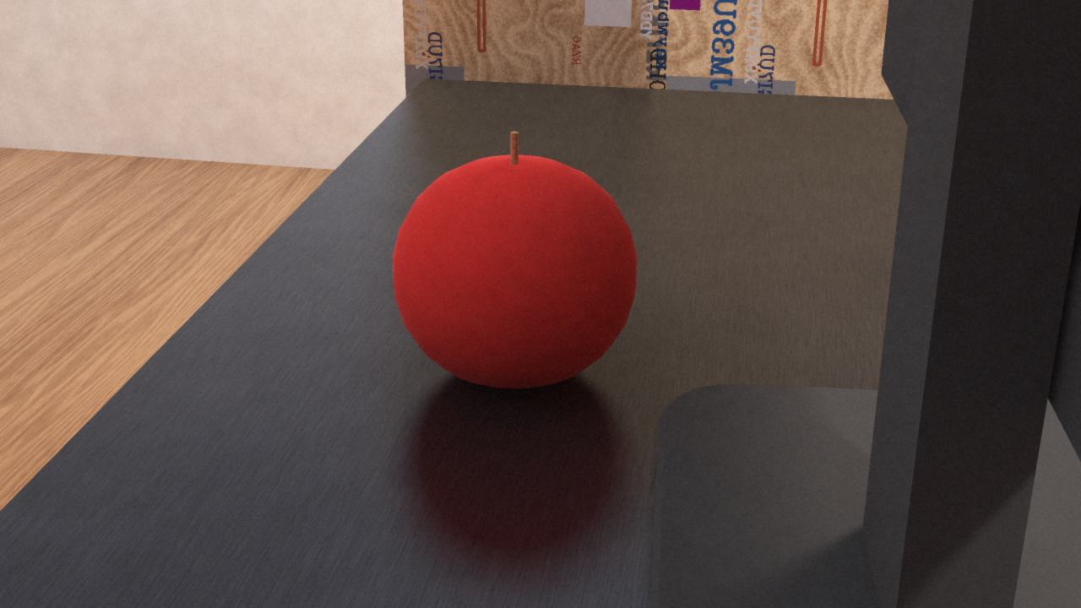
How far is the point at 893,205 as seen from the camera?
2.061ft

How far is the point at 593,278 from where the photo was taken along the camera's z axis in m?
0.423

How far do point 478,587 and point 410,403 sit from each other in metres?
0.105

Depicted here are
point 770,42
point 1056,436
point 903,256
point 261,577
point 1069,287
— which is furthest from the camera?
point 770,42

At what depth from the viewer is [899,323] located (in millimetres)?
320

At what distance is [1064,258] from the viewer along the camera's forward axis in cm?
27.2

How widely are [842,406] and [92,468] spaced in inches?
8.90

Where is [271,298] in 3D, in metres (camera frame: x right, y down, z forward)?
(-0.102, -0.002, 0.526)

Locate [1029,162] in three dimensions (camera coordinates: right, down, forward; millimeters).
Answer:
(94, -27, 265)

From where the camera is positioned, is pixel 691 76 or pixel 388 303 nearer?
pixel 388 303

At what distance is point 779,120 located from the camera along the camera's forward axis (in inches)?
29.85

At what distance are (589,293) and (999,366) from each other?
0.161m

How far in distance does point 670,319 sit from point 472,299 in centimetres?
11.5

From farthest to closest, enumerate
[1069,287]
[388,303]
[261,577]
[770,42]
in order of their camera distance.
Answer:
[770,42]
[388,303]
[261,577]
[1069,287]

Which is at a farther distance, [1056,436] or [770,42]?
[770,42]

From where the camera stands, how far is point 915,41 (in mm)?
470

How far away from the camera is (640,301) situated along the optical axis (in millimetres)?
525

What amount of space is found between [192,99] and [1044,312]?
10.981 feet

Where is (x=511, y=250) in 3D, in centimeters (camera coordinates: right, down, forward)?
(-0.9, -1.6, 41.5)

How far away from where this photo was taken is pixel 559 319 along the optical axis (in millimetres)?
420

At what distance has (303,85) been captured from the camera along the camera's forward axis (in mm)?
3367

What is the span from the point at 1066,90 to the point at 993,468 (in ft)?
0.267
